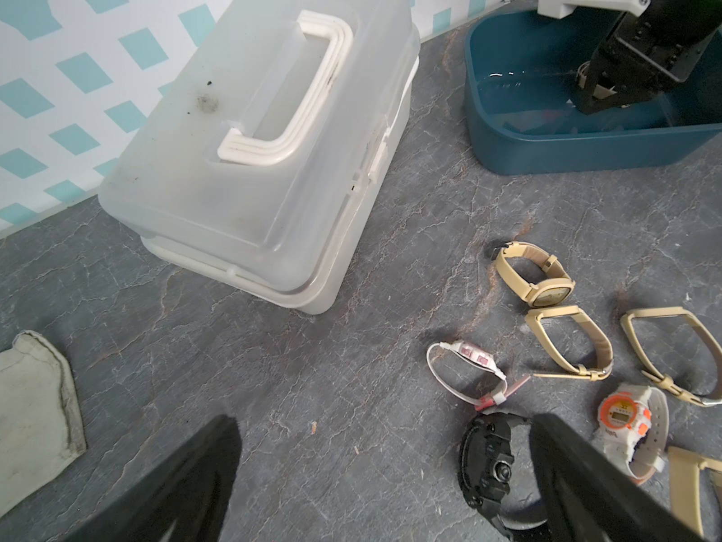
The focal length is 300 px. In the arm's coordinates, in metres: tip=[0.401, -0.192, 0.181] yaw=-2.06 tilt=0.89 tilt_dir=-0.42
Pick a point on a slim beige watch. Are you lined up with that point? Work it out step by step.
Slim beige watch: at (544, 294)
Going straight down, the gripper lands at: (395, 417)
Gap right in the picture ≈ 0.128 m
Gap up in the picture ≈ 0.087 m
Picture right, in the arm's axes = (cos(yaw), sin(yaw)) = (cos(-2.06), sin(-2.06)) = (-0.470, -0.883)
Picture up, in the arm's axes = (-sin(yaw), cos(yaw)) = (0.883, -0.470)
Move = gap right * picture right + gap up * picture up = 0.128 * (-0.470, -0.883) + 0.087 * (0.883, -0.470) = (0.017, -0.154) m
Target = tip + move = (0.401, -0.192) + (0.017, -0.154) = (0.418, -0.346) m
Distance to move = sqrt(0.017^2 + (-0.154)^2) = 0.155 m
Lined up (within 0.02 m)? 0.155 >= 0.02, so no
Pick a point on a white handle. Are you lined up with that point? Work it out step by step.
White handle: at (241, 149)
Going straight down, the gripper lands at: (395, 417)
Gap right in the picture ≈ -0.092 m
Gap up in the picture ≈ 0.149 m
Picture right, in the arm's axes = (cos(yaw), sin(yaw)) = (cos(-2.06), sin(-2.06)) = (-0.470, -0.883)
Picture up, in the arm's axes = (-sin(yaw), cos(yaw)) = (0.883, -0.470)
Move = gap right * picture right + gap up * picture up = -0.092 * (-0.470, -0.883) + 0.149 * (0.883, -0.470) = (0.175, 0.011) m
Target = tip + move = (0.401, -0.192) + (0.175, 0.011) = (0.576, -0.181) m
Distance to move = sqrt(0.175^2 + 0.011^2) = 0.175 m
Lined up (within 0.02 m)? 0.175 >= 0.02, so no
